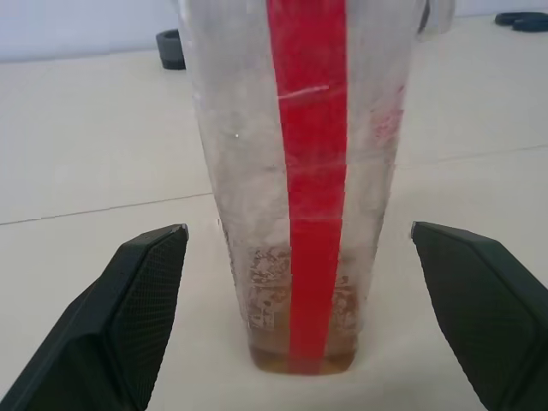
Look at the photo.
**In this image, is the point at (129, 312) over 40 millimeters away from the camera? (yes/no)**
Yes.

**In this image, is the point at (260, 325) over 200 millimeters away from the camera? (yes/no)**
No.

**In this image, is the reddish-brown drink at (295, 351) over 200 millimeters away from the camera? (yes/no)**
No.

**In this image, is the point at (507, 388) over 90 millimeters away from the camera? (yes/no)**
No.

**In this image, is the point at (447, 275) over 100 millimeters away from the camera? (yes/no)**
No.

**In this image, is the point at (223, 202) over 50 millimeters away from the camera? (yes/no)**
Yes.

